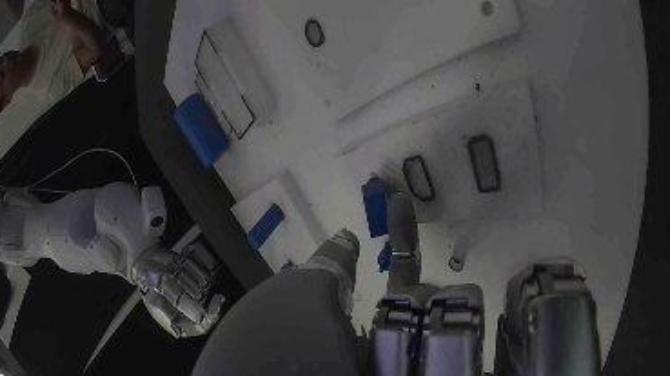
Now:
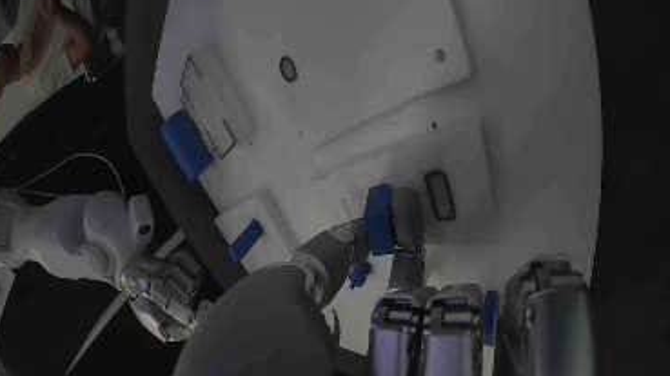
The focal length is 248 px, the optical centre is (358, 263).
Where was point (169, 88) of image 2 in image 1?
[183, 71]
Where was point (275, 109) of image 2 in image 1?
[297, 81]
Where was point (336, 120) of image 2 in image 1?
[369, 85]
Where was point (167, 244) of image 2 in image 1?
[183, 239]
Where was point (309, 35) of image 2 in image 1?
out of view
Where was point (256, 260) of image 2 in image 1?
[276, 247]
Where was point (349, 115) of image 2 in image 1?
[383, 78]
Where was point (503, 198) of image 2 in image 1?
[550, 167]
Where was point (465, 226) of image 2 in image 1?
[511, 197]
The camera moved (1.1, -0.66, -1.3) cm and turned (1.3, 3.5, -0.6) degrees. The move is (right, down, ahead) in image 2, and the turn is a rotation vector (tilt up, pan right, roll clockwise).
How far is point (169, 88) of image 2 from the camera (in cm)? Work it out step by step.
Match in image 1: (183, 71)
Lens distortion: too large to triangulate
Depth ≈ 20.3 cm
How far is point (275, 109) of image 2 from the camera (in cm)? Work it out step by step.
Match in image 1: (297, 81)
Lens distortion: too large to triangulate
Depth ≈ 15.5 cm
